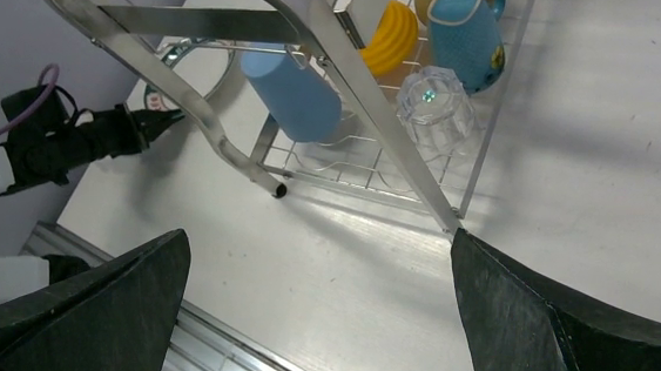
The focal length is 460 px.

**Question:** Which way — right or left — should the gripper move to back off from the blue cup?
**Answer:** Left.

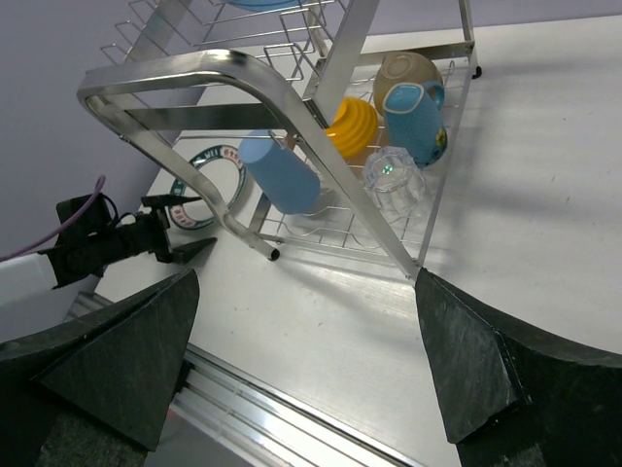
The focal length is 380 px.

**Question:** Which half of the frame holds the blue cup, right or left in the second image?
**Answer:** Right.

